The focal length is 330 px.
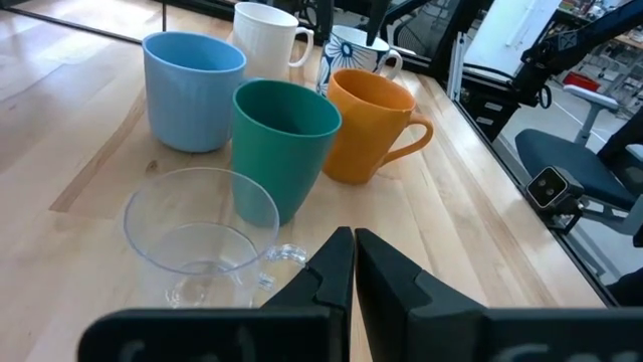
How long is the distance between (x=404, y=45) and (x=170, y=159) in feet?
2.182

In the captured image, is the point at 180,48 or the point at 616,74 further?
the point at 616,74

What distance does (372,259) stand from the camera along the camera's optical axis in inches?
3.17

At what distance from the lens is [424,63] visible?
2.370 feet

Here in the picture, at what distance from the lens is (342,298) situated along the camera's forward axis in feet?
0.202

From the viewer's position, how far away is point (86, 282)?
0.203m

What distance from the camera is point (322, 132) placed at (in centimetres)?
26.3

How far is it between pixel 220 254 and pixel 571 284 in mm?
336

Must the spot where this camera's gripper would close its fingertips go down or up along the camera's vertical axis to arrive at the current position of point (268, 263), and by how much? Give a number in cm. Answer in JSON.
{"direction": "down", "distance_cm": 4.2}

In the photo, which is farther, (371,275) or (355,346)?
(355,346)

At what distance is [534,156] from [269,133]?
1.615 metres

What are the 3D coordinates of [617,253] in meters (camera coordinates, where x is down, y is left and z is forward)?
(0.349, -1.470, 1.612)

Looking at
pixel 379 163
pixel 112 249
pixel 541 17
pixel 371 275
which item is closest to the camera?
pixel 371 275

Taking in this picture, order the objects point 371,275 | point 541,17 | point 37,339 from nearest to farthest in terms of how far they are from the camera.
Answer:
point 371,275 → point 37,339 → point 541,17

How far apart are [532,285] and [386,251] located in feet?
0.968

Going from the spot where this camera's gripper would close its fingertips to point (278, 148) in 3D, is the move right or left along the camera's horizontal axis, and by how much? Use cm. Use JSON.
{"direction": "left", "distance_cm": 4.0}

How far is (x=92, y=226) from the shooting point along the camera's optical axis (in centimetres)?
23.1

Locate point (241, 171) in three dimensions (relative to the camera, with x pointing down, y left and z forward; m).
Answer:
(-0.009, 0.062, 0.243)

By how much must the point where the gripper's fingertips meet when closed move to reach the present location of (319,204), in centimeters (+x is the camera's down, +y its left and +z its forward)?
(0.0, 1.4, 19.9)

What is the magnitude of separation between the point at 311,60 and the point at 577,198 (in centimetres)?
45.5

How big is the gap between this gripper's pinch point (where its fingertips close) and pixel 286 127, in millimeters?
186

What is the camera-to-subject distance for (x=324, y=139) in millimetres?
220

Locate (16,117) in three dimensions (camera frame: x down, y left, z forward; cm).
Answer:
(-5.9, 27.2, 28.5)

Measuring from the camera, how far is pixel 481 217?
14.20 inches

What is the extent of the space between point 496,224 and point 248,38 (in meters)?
0.395

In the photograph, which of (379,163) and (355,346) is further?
(379,163)

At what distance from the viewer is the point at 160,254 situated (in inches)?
9.03
